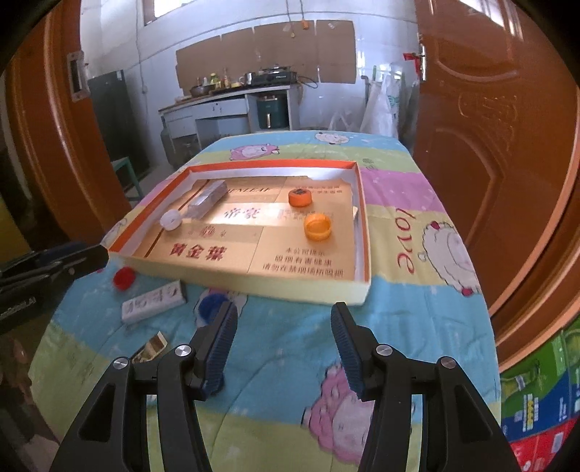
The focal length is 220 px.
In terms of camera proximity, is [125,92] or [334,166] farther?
[125,92]

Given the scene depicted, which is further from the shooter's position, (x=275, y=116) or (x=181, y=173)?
(x=275, y=116)

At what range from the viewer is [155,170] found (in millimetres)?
2358

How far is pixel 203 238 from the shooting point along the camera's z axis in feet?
0.84

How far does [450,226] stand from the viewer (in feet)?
0.79

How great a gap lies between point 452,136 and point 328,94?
1483mm

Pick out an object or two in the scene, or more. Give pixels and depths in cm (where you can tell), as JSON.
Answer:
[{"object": "gold box", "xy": [150, 349], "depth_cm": 14.6}, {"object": "white box", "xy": [154, 301], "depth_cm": 18.7}, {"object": "white cap", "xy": [171, 220], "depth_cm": 27.2}, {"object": "red cap", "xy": [124, 278], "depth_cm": 21.4}, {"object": "blue cap", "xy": [212, 305], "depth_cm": 18.2}, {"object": "clear plastic box", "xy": [208, 198]}]

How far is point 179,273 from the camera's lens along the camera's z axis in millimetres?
200

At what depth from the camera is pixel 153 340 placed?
5.96 inches

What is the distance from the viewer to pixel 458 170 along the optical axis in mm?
526

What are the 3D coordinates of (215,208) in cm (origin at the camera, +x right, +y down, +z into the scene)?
(-9.8, -5.5, 29.7)

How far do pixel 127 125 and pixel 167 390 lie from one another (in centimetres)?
299.9

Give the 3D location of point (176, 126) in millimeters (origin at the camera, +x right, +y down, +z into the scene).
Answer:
(-981, -1094, 1613)

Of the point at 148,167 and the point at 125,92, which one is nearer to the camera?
the point at 125,92

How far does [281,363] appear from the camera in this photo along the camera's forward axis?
15.0cm

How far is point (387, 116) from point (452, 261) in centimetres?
127.5

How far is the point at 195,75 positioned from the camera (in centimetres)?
164.7

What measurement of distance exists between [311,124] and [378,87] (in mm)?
840
